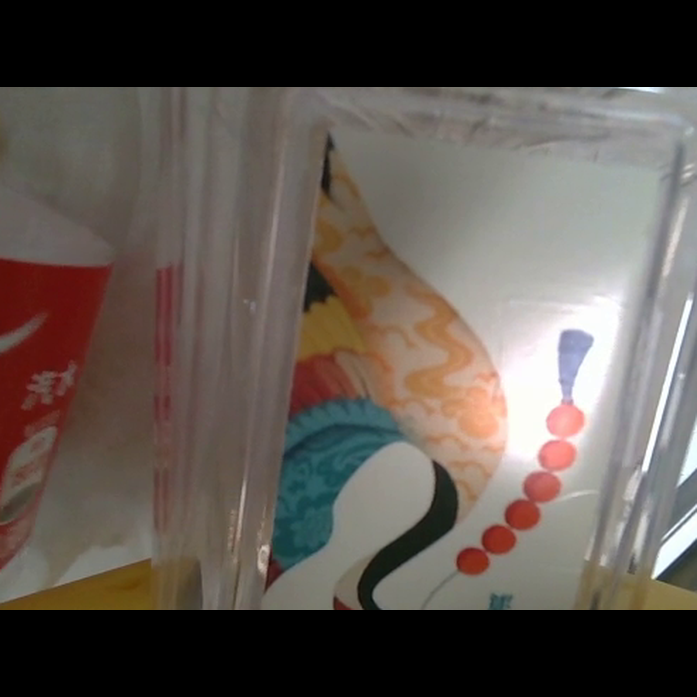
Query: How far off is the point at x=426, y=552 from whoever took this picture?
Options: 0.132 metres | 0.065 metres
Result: 0.065 metres
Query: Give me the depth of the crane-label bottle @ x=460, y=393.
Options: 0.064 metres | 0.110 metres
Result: 0.064 metres
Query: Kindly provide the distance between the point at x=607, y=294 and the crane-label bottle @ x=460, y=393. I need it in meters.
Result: 0.020 metres
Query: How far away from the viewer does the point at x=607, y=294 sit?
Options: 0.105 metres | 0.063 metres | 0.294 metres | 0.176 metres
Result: 0.063 metres
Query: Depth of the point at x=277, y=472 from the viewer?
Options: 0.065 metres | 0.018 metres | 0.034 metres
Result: 0.065 metres
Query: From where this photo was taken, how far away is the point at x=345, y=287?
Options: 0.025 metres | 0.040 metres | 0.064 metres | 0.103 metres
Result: 0.064 metres
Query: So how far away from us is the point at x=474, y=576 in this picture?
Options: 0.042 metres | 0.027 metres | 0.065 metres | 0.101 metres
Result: 0.065 metres
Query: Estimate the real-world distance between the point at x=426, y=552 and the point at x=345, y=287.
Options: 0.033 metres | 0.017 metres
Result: 0.033 metres
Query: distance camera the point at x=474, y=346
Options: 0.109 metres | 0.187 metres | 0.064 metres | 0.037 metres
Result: 0.064 metres
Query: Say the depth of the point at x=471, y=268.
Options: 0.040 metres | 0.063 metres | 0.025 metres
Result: 0.063 metres
